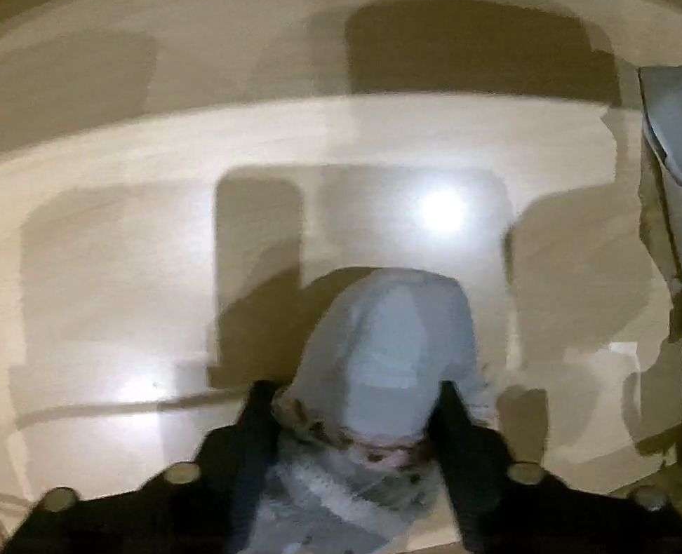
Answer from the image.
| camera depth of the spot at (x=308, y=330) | 117 mm |
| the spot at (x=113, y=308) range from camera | 112 mm |
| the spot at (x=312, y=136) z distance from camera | 111 mm |
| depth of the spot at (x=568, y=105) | 115 mm |
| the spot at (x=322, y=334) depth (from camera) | 103 mm |
